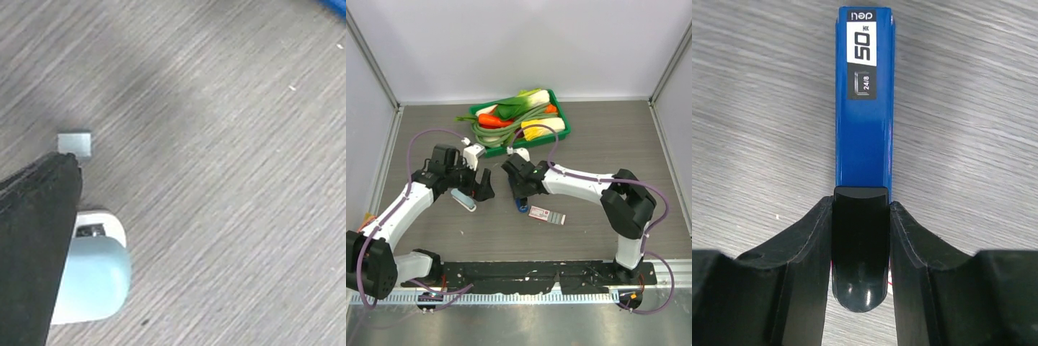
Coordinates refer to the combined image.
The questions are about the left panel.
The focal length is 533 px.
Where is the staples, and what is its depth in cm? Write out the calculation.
Position in the image: (74, 142)
Opposite edges: (57, 145), (90, 145)
Span in the image = 90 − 57 = 33 px
Physical span ≈ 1.5 cm
Depth = focal length × physical span / span in the image = 533 × 1.5 / 33 = 24.2 cm
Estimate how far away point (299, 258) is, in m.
0.28
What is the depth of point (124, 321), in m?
0.25
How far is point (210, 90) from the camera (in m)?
0.26
